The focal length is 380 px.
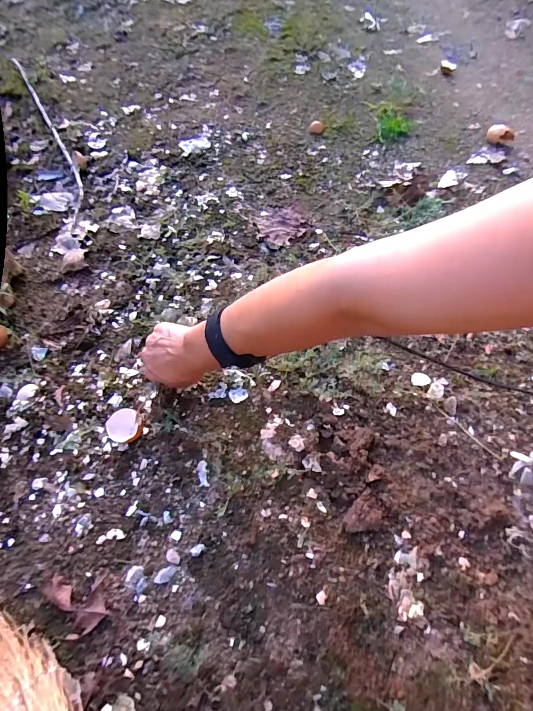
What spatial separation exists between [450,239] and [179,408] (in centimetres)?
43.5

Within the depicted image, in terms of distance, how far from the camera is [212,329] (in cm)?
38.8

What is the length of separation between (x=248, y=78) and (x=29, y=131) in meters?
0.646

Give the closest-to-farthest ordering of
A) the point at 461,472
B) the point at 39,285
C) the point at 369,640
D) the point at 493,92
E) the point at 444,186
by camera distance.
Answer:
the point at 369,640
the point at 461,472
the point at 39,285
the point at 444,186
the point at 493,92

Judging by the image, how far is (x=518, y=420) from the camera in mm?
516

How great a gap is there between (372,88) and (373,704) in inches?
52.44

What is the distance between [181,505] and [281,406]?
7.33 inches

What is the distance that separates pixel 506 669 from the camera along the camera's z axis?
0.387 m

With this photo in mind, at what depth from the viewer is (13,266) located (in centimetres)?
68.9

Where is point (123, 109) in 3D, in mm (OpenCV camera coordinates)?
(-397, -681, 1041)

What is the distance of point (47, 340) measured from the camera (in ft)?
2.080

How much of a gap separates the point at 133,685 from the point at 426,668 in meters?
0.300

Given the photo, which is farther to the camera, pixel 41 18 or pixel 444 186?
pixel 41 18

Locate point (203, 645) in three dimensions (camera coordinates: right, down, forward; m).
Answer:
(-0.067, 0.308, 0.408)

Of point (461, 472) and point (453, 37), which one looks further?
point (453, 37)

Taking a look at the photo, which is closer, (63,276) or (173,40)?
(63,276)

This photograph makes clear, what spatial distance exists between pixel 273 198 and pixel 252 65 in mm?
696

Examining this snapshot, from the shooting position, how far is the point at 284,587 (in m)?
0.430

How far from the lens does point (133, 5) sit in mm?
1432

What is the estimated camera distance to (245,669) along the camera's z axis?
39.3 cm

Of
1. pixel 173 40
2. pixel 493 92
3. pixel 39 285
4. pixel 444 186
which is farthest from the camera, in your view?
pixel 173 40

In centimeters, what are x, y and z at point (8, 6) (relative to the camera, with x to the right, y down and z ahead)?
(-98.5, -133.2, 142.5)

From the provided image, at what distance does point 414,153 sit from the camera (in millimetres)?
911
